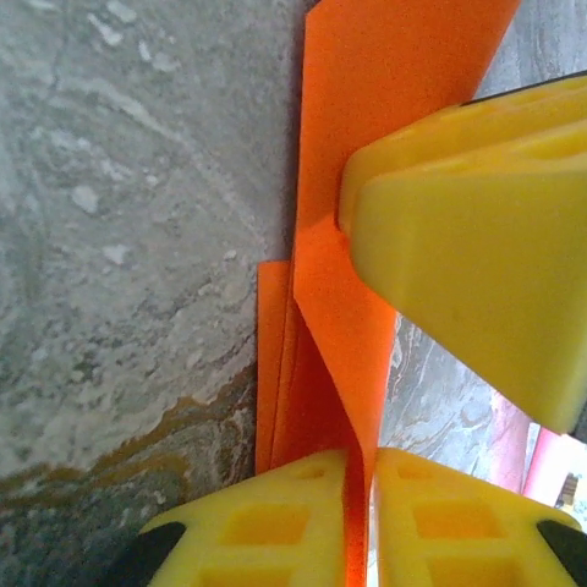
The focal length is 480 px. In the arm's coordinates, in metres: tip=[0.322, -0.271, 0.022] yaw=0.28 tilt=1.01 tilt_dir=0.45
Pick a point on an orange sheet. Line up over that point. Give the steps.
Orange sheet: pixel (387, 61)
Where the gripper would land: (314, 456)
Offset right in the picture ≈ 0.019 m
Offset up in the picture ≈ 0.076 m
Picture right, in the arm's axes = (cos(yaw), sin(yaw)) = (cos(0.28), sin(0.28)) = (0.961, 0.276)
Picture up, in the arm's axes = (-sin(yaw), cos(yaw)) = (-0.276, 0.961)
Move = offset right × picture right + offset up × picture up = 0.019 × (0.961, 0.276) + 0.076 × (-0.276, 0.961) = (-0.003, 0.078) m
Goal = tip + move = (0.322, -0.271) + (-0.003, 0.078) = (0.319, -0.193) m
Length of the move = √((-0.003)² + 0.078²) = 0.078 m
Lined up already (within 0.02 m)? 0.078 ≥ 0.02, so no
